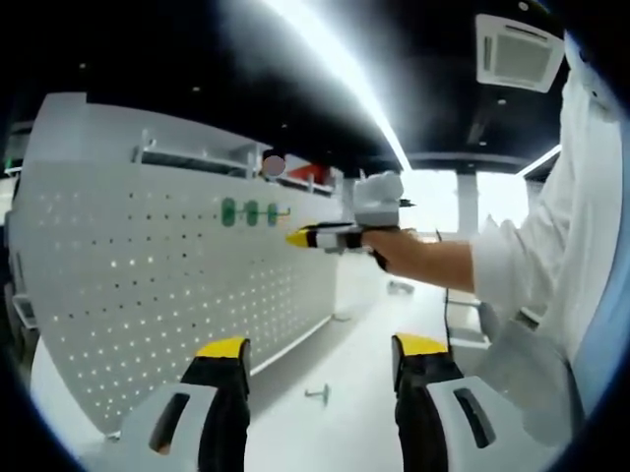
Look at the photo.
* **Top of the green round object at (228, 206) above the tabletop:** 334 mm
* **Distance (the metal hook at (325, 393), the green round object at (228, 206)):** 359 mm
